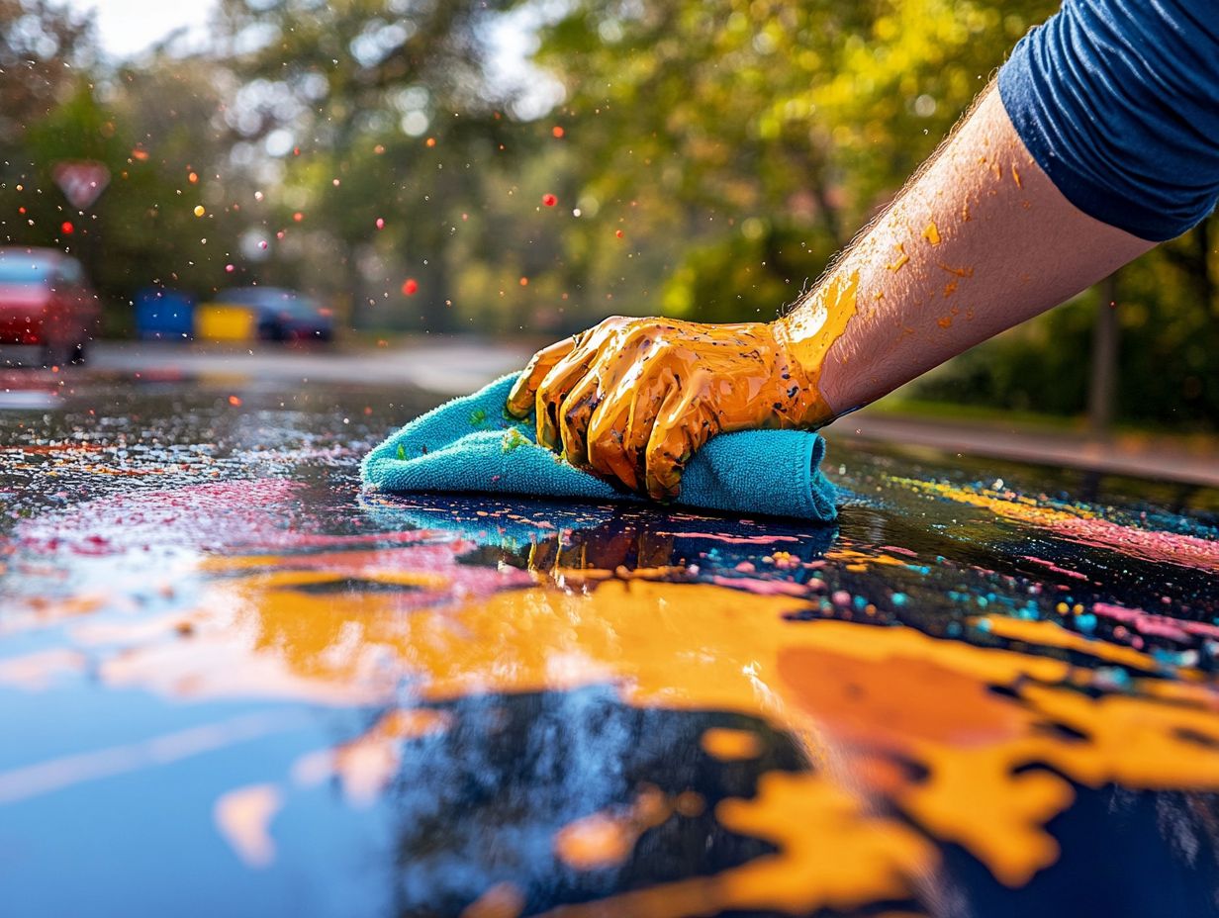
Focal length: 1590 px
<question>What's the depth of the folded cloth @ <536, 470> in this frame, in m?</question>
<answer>About 0.903 meters.</answer>
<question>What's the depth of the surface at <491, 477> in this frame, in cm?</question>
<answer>That's 90.3 centimeters.</answer>
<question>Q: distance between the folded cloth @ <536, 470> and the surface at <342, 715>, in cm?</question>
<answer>Best guess: 35.0 centimeters.</answer>
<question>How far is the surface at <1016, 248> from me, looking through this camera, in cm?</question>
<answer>About 84.1 centimeters from the camera.</answer>
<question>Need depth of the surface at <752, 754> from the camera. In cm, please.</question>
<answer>I'd estimate 56.1 centimeters.</answer>
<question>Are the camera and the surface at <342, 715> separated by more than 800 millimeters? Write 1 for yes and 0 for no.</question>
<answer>0</answer>
